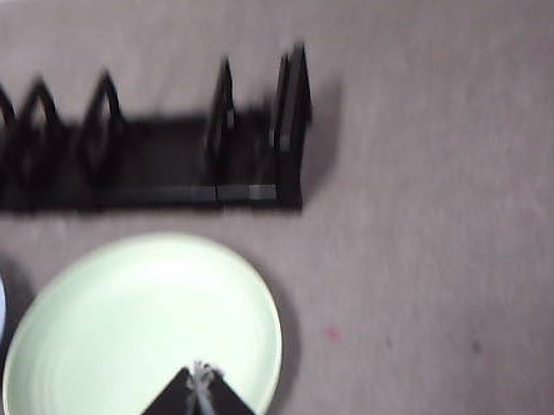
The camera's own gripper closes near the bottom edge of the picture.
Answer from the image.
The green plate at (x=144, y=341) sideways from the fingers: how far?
44 mm left.
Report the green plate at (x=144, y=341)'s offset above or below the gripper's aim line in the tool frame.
129 mm down.
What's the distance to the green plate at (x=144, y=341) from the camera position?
422 mm.
